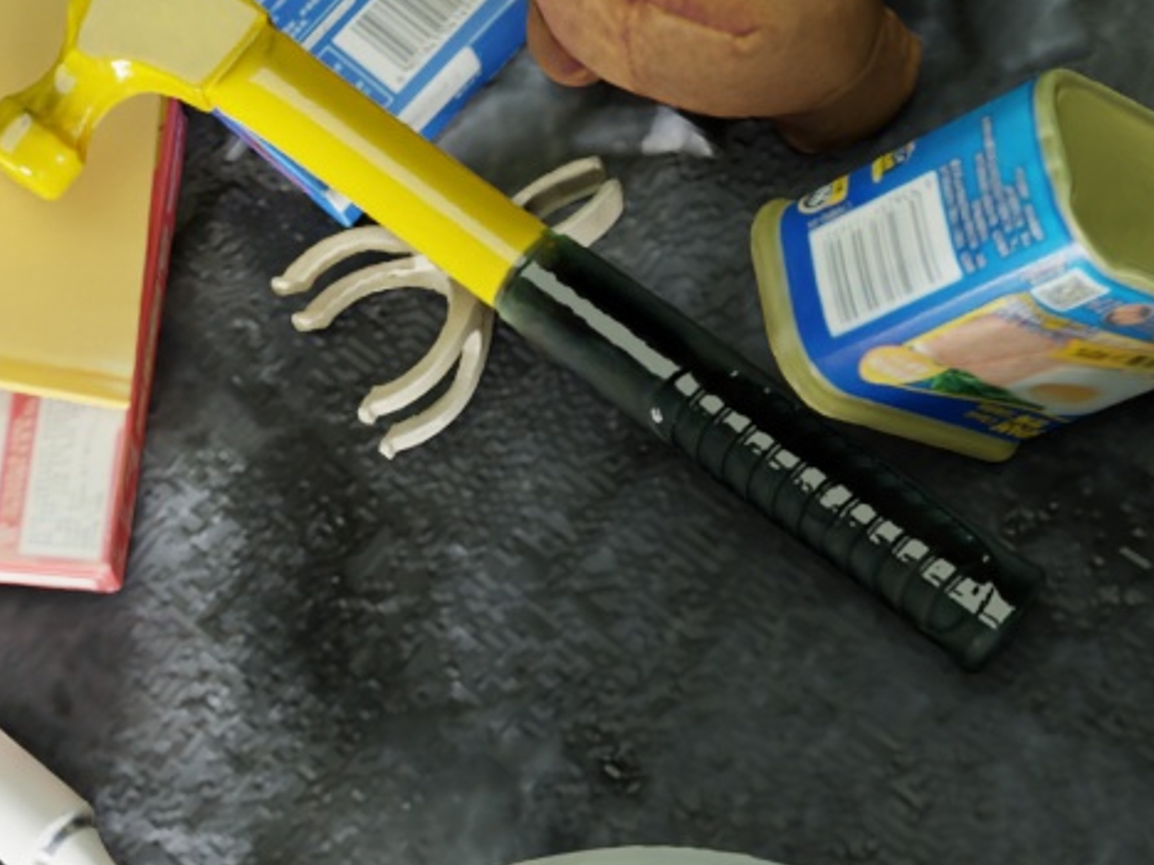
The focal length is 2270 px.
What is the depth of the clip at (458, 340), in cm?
64.0
